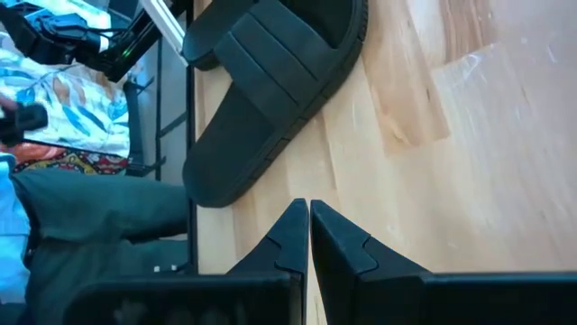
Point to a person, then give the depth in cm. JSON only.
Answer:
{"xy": [99, 208], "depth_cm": 67.0}

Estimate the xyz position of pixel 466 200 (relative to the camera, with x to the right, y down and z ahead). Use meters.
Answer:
(0.109, 0.023, 0.177)

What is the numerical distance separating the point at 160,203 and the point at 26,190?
27.2 centimetres

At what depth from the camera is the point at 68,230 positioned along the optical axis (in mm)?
613

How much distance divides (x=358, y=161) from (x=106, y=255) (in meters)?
0.665

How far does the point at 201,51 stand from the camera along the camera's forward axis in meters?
0.357

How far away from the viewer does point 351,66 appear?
0.238 metres

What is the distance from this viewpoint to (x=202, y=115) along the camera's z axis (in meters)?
0.379

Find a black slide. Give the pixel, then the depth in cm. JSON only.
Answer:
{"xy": [270, 81], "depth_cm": 23.3}

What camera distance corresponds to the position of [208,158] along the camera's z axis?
0.311m

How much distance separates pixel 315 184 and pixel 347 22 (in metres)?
0.133

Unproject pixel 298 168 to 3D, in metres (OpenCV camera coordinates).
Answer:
(0.010, 0.004, 0.263)

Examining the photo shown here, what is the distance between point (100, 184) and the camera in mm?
706

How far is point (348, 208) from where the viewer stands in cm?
22.6

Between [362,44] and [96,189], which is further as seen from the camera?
[96,189]

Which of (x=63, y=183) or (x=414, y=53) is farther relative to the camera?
(x=63, y=183)

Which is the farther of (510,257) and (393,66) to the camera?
(393,66)

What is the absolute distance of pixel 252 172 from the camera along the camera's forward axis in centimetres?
28.1

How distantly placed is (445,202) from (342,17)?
160 millimetres
